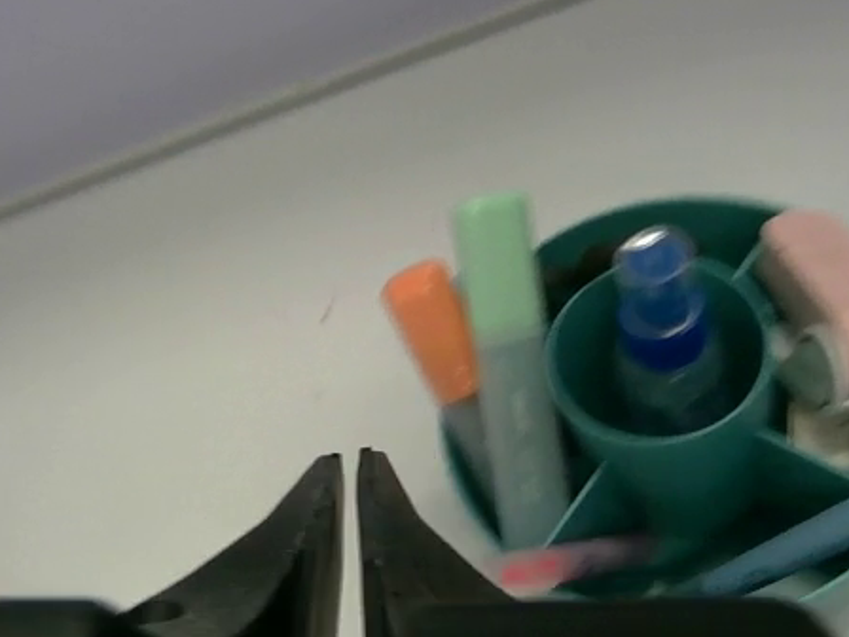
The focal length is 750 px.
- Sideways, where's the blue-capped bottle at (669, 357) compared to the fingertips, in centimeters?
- 8.6 cm right
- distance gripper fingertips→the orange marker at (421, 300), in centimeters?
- 10.2 cm
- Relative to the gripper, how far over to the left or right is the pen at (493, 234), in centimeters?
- 4.1 cm right
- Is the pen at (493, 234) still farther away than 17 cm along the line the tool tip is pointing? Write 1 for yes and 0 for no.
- 0
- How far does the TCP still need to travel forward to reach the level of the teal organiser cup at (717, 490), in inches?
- 1.5 in
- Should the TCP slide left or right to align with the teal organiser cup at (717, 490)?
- right
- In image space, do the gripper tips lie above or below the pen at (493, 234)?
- below
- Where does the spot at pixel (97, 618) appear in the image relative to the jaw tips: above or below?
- below
